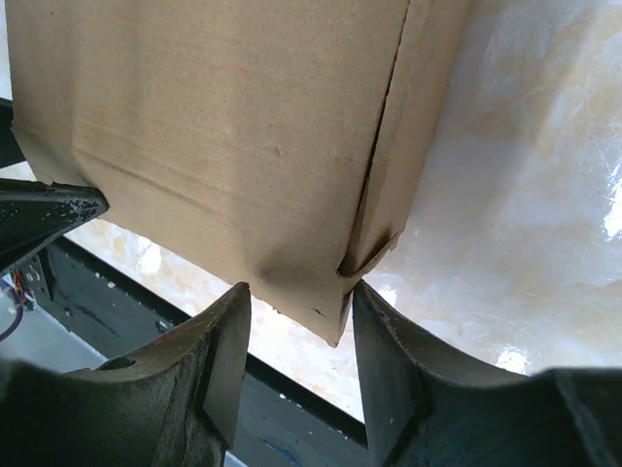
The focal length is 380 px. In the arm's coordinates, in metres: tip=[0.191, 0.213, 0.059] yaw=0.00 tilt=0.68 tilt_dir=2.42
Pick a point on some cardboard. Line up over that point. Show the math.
Cardboard: pixel (254, 135)
Where the gripper would land: (301, 288)
Gap right in the image ≈ -0.010 m
Gap up in the image ≈ 0.059 m
Image right, in the arm's axes = (cos(yaw), sin(yaw)) = (cos(0.00), sin(0.00)) = (1.000, 0.000)
Image up, in the arm's axes = (-sin(yaw), cos(yaw)) = (0.000, 1.000)
Move = gap right · image right + gap up · image up = -0.010 · (1.000, 0.000) + 0.059 · (0.000, 1.000) = (-0.010, 0.059) m
Target = tip + move = (0.191, 0.213) + (-0.010, 0.059) = (0.181, 0.272) m
Length of the move = √((-0.010)² + 0.059²) = 0.060 m
Lined up already (within 0.02 m)? 0.060 ≥ 0.02, so no
